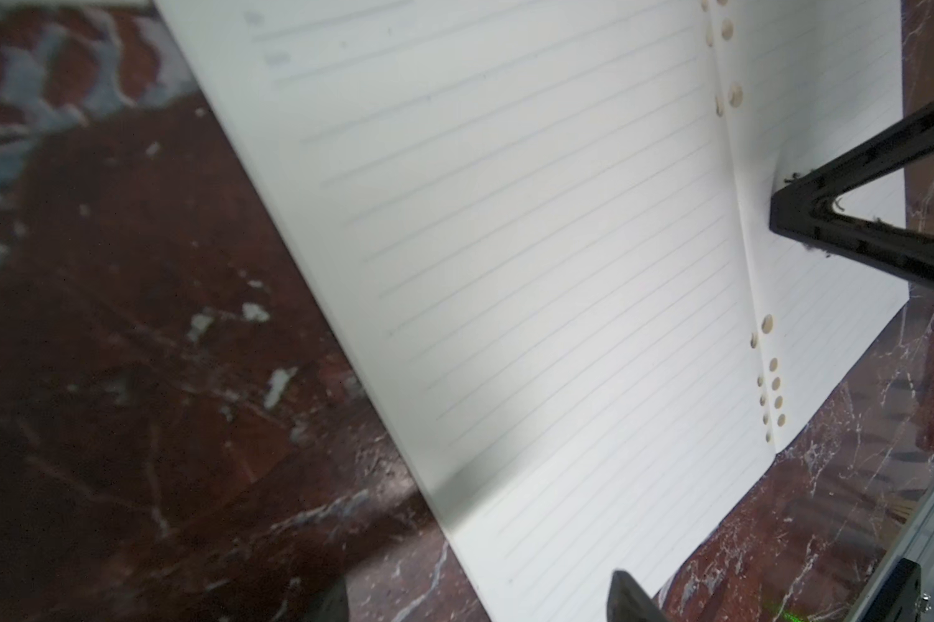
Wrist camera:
Using top-left origin pixel coordinates, which of the page near 808,39 or the notebook near 517,156 has the minimum vertical coordinate?
=> The page.
To push the notebook near 517,156 toward the page near 808,39, should I put my hand on the left or right side of the notebook near 517,156, as seen from the camera?
=> Left.
To make the centring error on the page near 808,39 worse, should the camera be rotated left or right?
=> Left.
Suppose scene points in front of the lens get negative z values. Which object's z is the minimum of the two, the page near 808,39 or the notebook near 517,156?
=> The page.
If a scanner read this picture from top to bottom, which of the page near 808,39 or the notebook near 517,156 would get scanned first?
=> The page.
